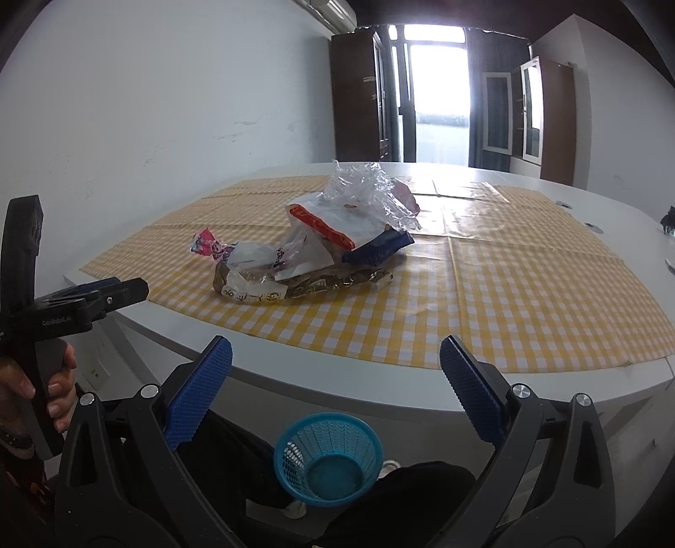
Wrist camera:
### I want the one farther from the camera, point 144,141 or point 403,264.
Point 144,141

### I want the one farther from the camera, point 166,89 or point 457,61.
Point 457,61

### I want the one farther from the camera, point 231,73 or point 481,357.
Point 231,73

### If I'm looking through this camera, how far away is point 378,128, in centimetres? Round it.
222 centimetres

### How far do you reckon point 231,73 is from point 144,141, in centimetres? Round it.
62 centimetres

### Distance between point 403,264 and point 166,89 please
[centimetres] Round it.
104 centimetres

